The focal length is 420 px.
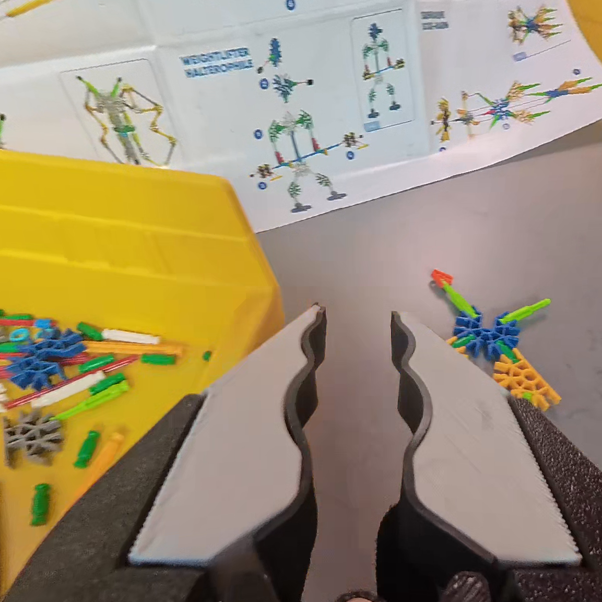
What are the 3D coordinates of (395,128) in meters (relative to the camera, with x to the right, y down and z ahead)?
(0.082, -0.139, 0.363)

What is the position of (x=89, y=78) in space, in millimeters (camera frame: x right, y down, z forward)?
(-126, -133, 308)

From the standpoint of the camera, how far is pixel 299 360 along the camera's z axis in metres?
0.107

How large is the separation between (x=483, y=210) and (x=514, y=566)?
305 millimetres

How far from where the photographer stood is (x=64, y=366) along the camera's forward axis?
0.250 metres

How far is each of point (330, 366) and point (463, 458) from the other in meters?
0.163

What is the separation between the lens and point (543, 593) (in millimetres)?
49

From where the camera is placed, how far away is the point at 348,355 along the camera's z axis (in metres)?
0.240

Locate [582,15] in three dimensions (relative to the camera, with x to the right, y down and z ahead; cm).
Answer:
(28.1, -27.8, 41.8)

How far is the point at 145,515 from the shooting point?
0.070m

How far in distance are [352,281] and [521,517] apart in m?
0.226

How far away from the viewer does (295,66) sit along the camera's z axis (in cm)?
33.1

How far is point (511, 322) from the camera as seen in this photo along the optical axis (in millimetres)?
231

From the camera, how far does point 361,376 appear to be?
228 mm

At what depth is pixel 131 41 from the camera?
302mm
